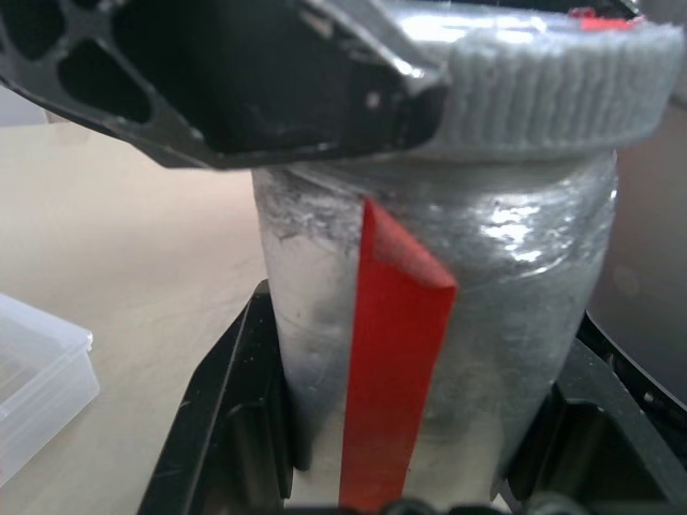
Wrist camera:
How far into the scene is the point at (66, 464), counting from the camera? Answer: 0.213 m
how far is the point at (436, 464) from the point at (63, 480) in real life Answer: 0.226 m
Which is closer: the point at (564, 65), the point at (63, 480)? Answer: the point at (564, 65)
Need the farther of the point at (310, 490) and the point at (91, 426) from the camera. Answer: the point at (91, 426)
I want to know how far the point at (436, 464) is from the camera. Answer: 0.061 m
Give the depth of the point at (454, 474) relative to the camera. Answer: 0.062 m
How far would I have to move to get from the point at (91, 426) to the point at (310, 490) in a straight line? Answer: 0.214 m
